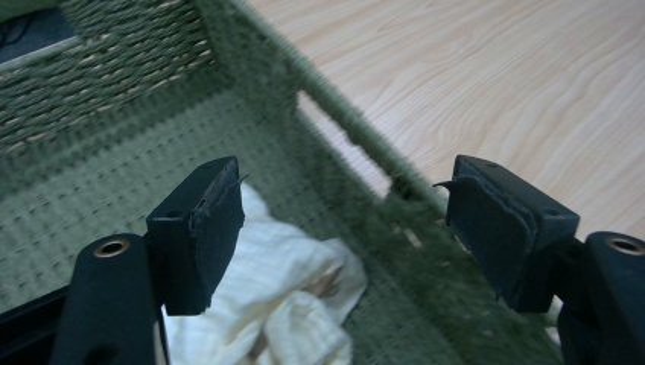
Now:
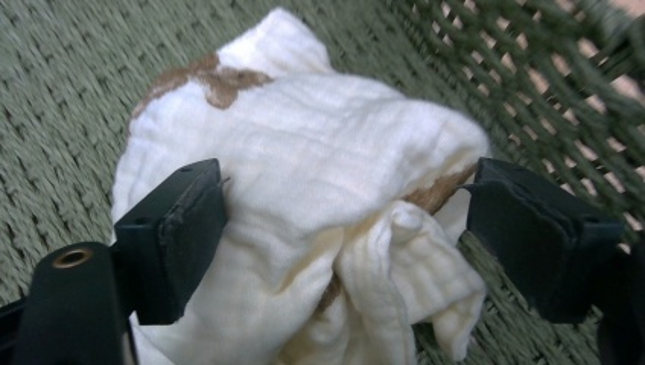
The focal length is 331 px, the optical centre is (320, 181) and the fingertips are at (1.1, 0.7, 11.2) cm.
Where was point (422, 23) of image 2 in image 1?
[322, 186]
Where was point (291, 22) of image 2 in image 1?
[245, 189]
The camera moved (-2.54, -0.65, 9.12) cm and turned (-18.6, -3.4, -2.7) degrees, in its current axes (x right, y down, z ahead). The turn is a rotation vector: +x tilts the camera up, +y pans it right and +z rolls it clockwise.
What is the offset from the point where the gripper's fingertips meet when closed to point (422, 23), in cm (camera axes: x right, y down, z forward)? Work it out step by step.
Match in image 1: (322, 186)
Lens distortion: small
Without the rotation = (322, 186) rotated by (18.6, 3.4, 2.7) degrees = (345, 76)
Disparity in x = 345 - 422 = -77 px
Pixels from centre = 345 - 320 = 25 px
Depth = (focal length * move right - pixels from centre * move ahead) / disparity = (331 * (-2.54) - 25 * 9.12) / (-77) = (-840.74 - 228) / (-77) = -1068.74 / (-77) = 13.9 cm
Right of the camera = (x - centre x) * depth / focal length = (422 - 320) * 13.9 / 331 = 4.3 cm
Down from the camera = (y - centre y) * depth / focal length = (23 - 181) * 13.9 / 331 = -6.6 cm
From the fingertips = (right, down, depth) - fingertips = (4.3, -6.6, 13.9) - (1.1, 0.7, 11.2) = (3.2, -7.3, 2.7) cm
Between the fingers? no
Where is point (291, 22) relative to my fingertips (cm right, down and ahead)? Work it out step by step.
Match in image 1: (245, 189)
Lens distortion: small
Without the rotation = (245, 189) rotated by (18.6, 3.4, 2.7) degrees = (265, 76)
Disparity in y = 76 - 22 = 54 px
Pixels from centre = 76 - 181 = -105 px
Depth = (focal length * move down - pixels from centre * move ahead) / disparity = (331 * (-0.65) - (-105) * 9.12) / 54 = (-215.15 - (-957.6)) / 54 = 742.45 / 54 = 13.7 cm
Right of the camera = (x - centre x) * depth / focal length = (291 - 320) * 13.7 / 331 = -1.2 cm
Down from the camera = (y - centre y) * depth / focal length = (22 - 181) * 13.7 / 331 = -6.6 cm
From the fingertips = (right, down, depth) - fingertips = (-1.2, -6.6, 13.7) - (1.1, 0.7, 11.2) = (-2.3, -7.3, 2.5) cm
Between the fingers? no
